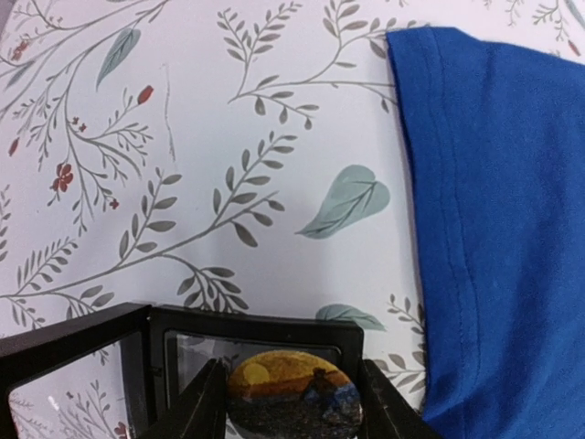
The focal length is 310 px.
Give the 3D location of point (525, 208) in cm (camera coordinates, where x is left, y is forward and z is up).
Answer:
(-8.7, 9.2, 0.3)

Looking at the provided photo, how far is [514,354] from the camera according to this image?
88 millimetres

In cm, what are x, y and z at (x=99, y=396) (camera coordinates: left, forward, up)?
(8.1, 10.0, -7.7)

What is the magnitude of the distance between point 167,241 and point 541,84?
0.165 m

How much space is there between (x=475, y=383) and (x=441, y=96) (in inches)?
4.14

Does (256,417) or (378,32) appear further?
(378,32)

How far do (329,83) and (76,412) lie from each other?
7.00 inches

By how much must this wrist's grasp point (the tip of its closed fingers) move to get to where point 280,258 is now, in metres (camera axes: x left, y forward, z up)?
(0.003, 0.006, 0.038)

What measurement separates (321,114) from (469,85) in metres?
0.059

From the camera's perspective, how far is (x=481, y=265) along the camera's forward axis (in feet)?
0.303

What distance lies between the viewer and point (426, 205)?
9.6 centimetres

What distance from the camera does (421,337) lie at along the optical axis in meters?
0.095

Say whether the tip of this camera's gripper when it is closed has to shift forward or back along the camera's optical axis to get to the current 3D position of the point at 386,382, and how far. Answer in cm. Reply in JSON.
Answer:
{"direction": "back", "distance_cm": 1.9}

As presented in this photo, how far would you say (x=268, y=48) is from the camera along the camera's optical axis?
4.21 inches

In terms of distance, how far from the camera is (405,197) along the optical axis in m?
0.099

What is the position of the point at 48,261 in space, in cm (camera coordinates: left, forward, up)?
(10.4, 10.6, -2.0)

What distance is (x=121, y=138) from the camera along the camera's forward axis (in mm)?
108

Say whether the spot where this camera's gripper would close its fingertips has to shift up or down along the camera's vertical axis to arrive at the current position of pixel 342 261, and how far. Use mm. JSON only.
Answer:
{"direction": "up", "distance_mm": 37}

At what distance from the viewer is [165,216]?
0.341ft

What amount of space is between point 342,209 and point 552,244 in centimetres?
8.6

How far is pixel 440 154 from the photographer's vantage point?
96 millimetres

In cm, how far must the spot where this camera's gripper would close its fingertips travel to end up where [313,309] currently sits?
2.3
